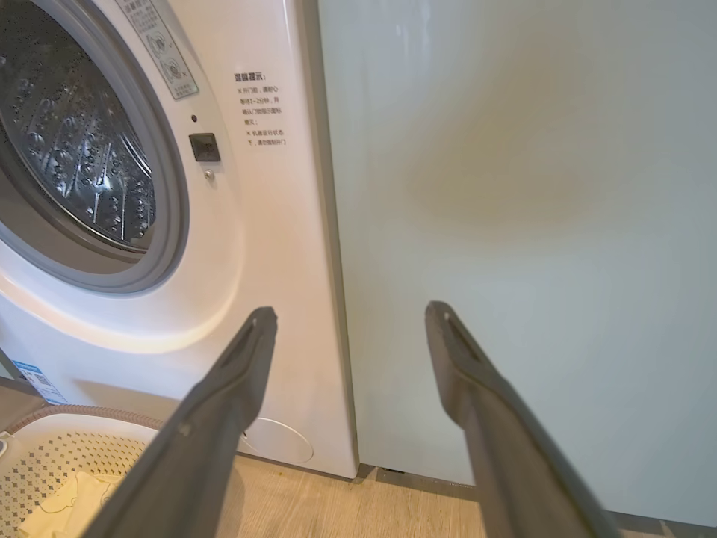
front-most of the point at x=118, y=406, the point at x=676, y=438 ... the point at x=676, y=438
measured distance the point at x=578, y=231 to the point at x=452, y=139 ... 105 millimeters
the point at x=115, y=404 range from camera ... 560 millimeters
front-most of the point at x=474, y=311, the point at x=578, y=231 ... the point at x=578, y=231
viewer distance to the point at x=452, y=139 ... 228 millimeters
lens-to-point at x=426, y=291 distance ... 298 millimeters
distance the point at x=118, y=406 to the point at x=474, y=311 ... 571 millimeters
